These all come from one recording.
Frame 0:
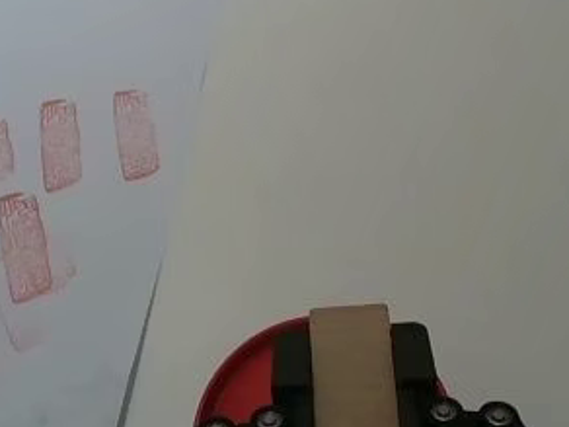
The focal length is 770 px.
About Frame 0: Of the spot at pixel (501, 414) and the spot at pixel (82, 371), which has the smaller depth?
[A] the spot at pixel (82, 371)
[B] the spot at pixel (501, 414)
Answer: B
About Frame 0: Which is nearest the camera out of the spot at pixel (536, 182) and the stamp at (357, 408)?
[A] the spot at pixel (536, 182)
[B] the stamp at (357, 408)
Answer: B
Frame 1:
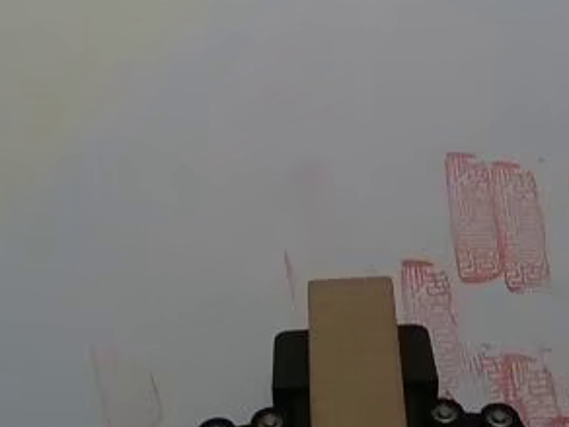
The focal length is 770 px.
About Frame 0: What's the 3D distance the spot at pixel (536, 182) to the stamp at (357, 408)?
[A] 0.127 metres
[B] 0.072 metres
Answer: A
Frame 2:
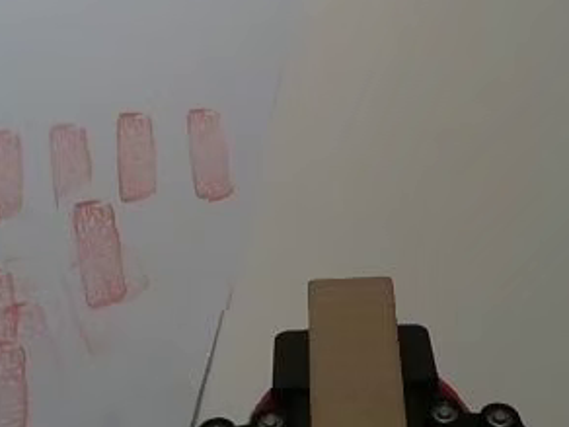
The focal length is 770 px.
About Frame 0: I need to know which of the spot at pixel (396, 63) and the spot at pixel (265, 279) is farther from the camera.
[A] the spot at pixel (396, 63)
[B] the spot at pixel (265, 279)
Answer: A
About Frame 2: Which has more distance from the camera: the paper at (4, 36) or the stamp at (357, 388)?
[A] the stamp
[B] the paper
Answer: B
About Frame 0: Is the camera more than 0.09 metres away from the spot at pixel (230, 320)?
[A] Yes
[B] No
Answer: A
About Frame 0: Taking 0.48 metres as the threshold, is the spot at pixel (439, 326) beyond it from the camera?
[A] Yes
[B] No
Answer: B
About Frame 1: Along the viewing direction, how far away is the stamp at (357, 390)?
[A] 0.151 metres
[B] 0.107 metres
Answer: A
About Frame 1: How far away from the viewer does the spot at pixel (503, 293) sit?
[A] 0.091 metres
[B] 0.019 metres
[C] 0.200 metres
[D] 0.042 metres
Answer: C
